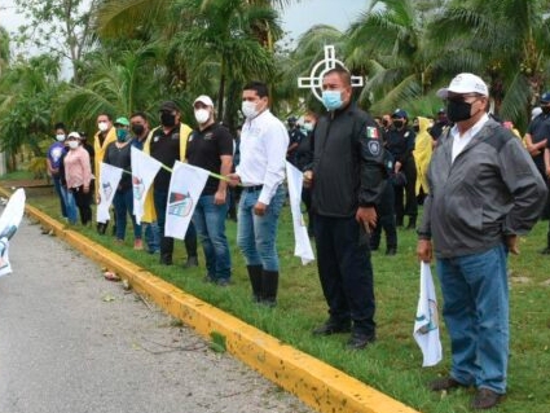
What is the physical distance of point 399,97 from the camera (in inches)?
810

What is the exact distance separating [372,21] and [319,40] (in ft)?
21.9

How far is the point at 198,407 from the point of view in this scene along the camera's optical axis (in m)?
5.06

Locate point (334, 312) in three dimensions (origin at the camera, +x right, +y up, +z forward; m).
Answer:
(0.44, -0.79, 6.27)

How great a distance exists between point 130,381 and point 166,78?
1356 cm

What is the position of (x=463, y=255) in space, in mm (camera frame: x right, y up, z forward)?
(1047, -272, 4662)

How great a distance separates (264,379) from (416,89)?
16.0 meters

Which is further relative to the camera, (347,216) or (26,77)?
(26,77)

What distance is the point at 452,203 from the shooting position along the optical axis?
185 inches

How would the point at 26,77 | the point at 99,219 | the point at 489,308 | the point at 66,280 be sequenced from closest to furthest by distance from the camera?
the point at 489,308, the point at 66,280, the point at 99,219, the point at 26,77

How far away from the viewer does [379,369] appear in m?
5.00

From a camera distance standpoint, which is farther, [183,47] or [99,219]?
[183,47]

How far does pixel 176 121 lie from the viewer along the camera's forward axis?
950 cm

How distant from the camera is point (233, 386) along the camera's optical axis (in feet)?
18.0

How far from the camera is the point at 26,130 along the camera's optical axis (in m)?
22.3

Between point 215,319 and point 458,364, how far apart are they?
2.33 m

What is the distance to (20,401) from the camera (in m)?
5.22

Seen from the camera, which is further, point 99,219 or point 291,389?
point 99,219

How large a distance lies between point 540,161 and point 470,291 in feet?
23.5

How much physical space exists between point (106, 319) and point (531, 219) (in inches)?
171

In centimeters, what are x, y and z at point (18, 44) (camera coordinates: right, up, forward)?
(-852, 538, 2791)

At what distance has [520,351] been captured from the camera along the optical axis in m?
5.62

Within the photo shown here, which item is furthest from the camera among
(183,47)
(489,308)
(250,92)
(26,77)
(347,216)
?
(26,77)
